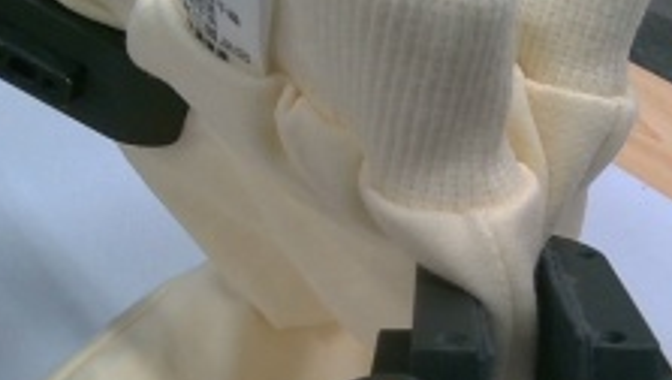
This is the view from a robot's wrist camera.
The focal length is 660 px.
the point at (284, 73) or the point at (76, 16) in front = the point at (284, 73)
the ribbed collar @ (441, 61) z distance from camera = 0.078 m
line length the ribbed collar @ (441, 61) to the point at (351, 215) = 0.036 m
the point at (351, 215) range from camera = 0.107 m
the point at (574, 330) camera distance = 0.076 m
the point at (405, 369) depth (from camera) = 0.079 m
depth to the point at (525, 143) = 0.093 m
